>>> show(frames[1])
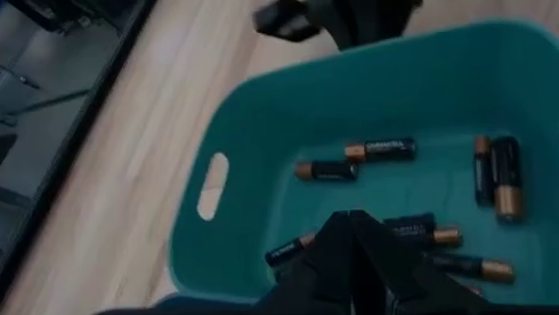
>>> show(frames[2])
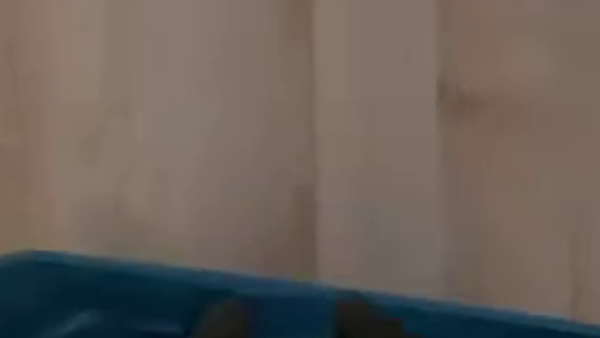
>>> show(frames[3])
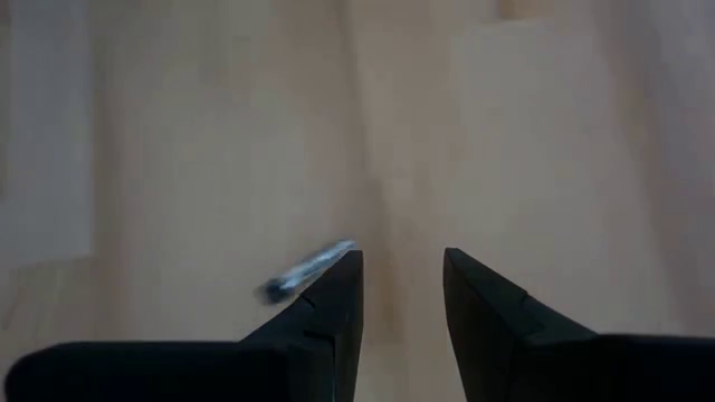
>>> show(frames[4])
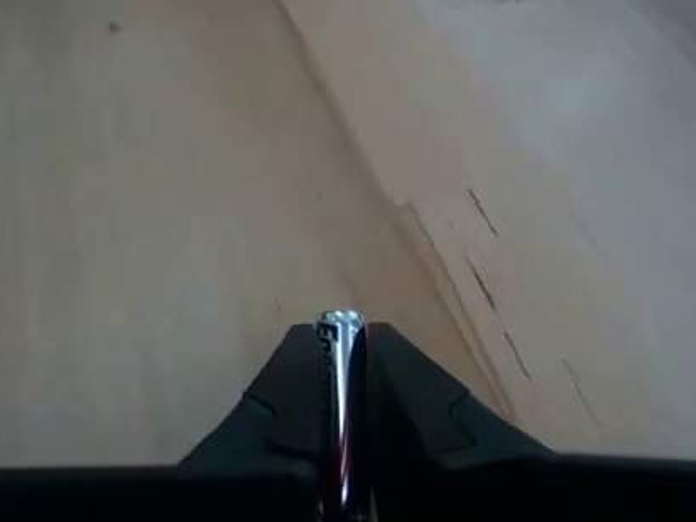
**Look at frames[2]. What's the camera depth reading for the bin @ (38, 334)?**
Depth: 8.3 inches.

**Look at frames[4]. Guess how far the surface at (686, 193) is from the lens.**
Looks like 5.7 inches.

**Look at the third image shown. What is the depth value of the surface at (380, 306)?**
The depth is 6.1 inches.

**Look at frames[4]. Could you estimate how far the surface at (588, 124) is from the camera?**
Maybe 5.9 inches.

